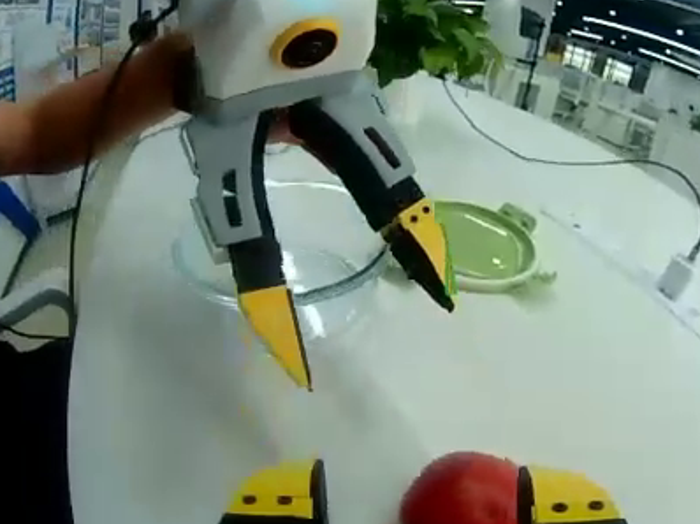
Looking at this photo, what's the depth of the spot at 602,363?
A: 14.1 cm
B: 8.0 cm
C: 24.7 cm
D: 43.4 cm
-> C
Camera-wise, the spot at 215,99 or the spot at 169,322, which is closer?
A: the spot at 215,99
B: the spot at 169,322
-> A
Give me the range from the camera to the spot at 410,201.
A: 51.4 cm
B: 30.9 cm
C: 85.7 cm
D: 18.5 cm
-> D
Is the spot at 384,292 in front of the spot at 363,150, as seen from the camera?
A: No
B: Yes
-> A
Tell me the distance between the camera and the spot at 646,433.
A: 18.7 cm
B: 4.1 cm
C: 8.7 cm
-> A
